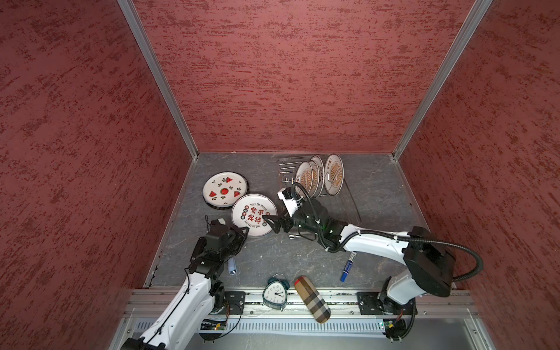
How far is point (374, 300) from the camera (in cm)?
75.3
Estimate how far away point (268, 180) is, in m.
1.12
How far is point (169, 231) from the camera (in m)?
0.98
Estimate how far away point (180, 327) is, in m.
0.48
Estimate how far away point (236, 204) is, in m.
0.90
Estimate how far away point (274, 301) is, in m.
0.72
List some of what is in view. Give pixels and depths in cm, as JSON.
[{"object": "white plate red dots", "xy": [315, 158], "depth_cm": 101.5}, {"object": "plaid cylindrical case", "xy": [322, 313], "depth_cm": 70.5}, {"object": "black rectangular block", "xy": [195, 259], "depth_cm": 64.3}]
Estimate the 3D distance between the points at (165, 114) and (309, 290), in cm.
98.4
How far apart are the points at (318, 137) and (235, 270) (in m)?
0.79
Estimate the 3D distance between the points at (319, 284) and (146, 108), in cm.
96.6
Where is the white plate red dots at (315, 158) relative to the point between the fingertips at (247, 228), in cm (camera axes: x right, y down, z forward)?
29.6, -29.6, 15.6
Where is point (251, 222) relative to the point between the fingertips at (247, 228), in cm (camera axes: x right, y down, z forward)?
1.3, -1.9, 2.2
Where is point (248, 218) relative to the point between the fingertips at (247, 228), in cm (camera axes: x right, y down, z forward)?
-0.1, -3.7, 2.6
